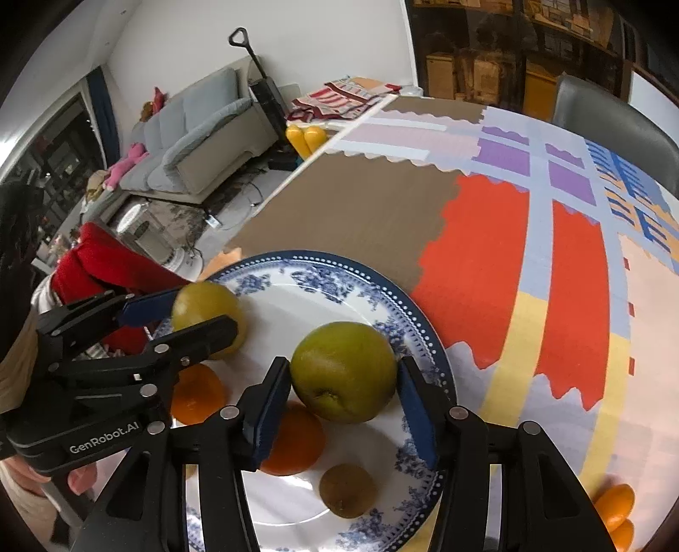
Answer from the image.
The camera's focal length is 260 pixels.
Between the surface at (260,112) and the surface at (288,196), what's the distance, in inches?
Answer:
69.3 inches
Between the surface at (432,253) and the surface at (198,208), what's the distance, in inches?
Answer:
77.5 inches
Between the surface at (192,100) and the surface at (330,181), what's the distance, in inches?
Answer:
90.7 inches
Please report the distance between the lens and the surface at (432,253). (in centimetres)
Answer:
17.5 centimetres
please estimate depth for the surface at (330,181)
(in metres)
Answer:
0.247 metres
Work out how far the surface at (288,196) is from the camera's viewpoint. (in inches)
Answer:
9.7 inches
